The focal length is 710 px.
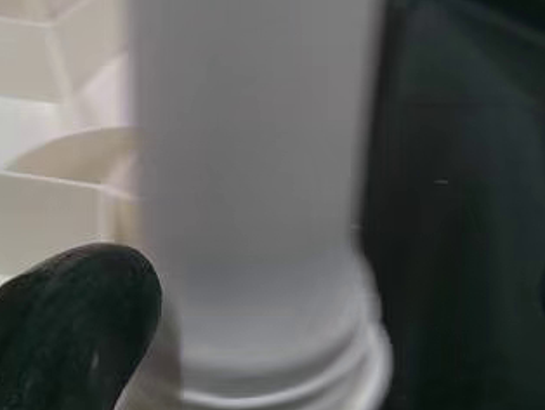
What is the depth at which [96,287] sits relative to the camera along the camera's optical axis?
8.2 centimetres

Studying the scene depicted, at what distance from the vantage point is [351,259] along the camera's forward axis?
12.1 cm

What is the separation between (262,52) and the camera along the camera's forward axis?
0.311ft

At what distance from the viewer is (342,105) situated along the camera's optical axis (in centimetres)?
10.3

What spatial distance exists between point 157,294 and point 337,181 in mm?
33

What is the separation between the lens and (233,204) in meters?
0.106

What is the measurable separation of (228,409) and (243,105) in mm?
52

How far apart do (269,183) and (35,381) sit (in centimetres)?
4.8

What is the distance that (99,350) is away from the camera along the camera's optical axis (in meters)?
0.079

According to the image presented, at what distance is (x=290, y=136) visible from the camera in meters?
0.101

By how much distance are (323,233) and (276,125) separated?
20mm

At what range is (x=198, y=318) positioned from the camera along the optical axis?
0.377ft

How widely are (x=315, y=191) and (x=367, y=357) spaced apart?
4.0cm

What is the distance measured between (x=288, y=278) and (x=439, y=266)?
127 millimetres

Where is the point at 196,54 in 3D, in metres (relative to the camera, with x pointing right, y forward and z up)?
(-0.010, 0.096, 0.021)

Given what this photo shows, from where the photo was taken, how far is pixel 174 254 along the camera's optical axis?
0.367ft

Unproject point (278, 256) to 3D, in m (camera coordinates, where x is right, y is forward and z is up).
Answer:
(0.001, 0.109, -0.008)

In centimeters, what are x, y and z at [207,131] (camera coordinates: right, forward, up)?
(-0.9, 10.2, 1.1)
